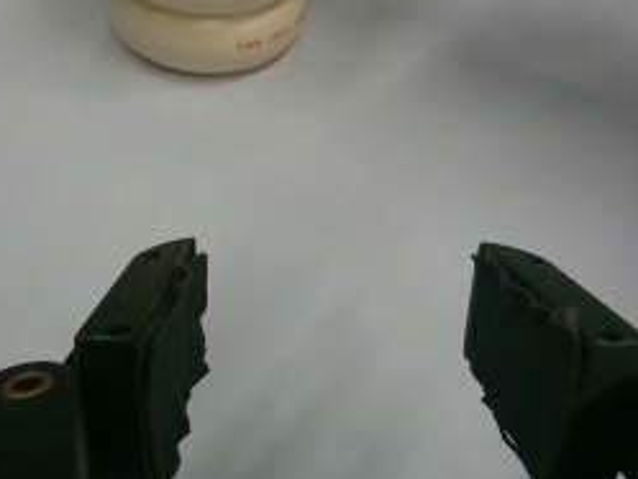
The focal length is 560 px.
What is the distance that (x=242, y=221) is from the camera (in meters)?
0.23

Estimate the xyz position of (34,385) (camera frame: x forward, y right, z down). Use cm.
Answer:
(6.8, -3.7, 1.9)

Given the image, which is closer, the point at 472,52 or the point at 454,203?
the point at 454,203

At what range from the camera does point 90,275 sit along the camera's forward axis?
0.678 ft

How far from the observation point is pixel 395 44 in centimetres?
32.3

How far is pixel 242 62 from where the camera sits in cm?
27.7

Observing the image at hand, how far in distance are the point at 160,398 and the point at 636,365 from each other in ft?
0.21

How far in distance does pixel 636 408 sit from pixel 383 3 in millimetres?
317

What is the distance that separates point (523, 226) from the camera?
0.25m

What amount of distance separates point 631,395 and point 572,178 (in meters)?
0.22

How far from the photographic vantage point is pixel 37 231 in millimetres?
215

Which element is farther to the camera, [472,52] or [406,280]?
[472,52]

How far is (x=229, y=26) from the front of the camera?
0.859 ft

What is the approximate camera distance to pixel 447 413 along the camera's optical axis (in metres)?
0.20

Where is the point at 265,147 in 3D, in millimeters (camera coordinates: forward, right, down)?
(260, -26, -43)

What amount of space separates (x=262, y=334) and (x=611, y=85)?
0.25 meters

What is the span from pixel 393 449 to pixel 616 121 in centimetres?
22.5

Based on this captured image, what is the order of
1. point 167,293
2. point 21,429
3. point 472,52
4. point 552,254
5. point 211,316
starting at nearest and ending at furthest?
1. point 21,429
2. point 167,293
3. point 211,316
4. point 552,254
5. point 472,52

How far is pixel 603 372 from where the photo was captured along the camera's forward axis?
0.07m

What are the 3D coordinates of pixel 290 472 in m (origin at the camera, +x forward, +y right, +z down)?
(0.175, -0.009, 0.075)

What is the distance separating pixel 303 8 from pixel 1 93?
6.11 inches

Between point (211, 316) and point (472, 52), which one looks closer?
point (211, 316)

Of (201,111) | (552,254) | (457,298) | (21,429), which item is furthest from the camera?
(201,111)
